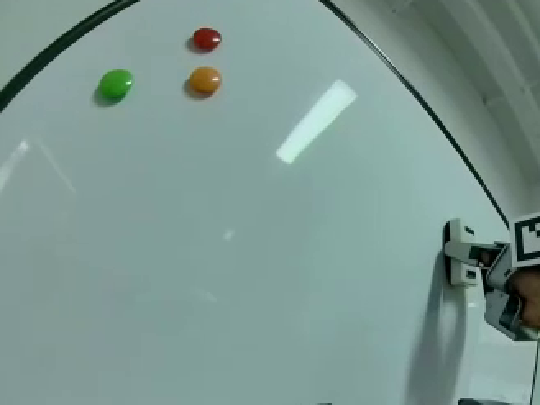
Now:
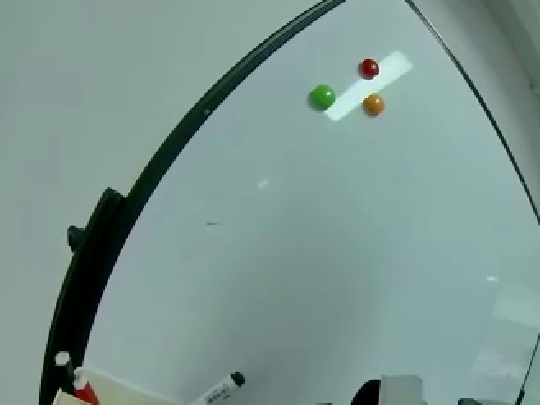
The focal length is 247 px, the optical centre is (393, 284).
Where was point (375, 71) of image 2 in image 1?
[215, 43]
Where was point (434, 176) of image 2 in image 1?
[330, 178]
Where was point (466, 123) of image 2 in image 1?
[388, 108]
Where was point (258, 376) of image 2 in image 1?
out of view
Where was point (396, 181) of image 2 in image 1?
[247, 191]
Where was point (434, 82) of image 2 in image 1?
[327, 56]
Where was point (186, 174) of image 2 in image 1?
out of view
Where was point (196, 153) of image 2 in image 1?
out of view
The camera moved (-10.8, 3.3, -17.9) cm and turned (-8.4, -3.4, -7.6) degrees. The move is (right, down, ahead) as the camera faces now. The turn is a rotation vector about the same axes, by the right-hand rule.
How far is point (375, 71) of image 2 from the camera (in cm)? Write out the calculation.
In image 1: (215, 43)
Lens distortion: too large to triangulate
Depth ≈ 30.1 cm
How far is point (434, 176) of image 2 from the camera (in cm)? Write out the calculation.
In image 1: (330, 178)
Lens distortion: too large to triangulate
Depth ≈ 41.7 cm
